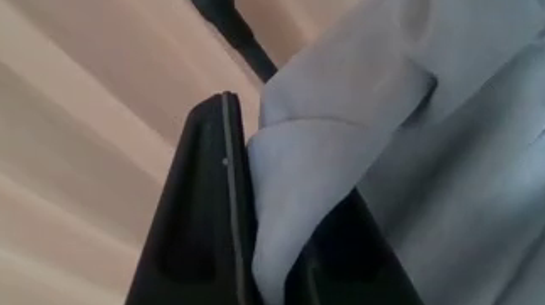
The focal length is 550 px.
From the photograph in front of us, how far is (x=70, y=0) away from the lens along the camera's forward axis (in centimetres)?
67.6

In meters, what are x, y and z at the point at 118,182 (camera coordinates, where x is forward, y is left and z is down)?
(1.002, 0.291, 0.058)

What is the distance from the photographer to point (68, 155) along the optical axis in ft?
2.98

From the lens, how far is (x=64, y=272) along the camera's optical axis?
1.13 meters

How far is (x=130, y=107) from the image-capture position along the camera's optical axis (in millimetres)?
808

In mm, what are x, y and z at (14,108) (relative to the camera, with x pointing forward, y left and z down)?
(808, 402, -67)

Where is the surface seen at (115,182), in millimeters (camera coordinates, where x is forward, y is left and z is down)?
(1000, 296, 58)

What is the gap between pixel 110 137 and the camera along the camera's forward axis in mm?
899

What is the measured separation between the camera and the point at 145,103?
0.82m

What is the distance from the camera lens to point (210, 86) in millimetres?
899

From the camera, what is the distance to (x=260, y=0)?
2.602ft

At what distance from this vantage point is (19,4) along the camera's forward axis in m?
0.64
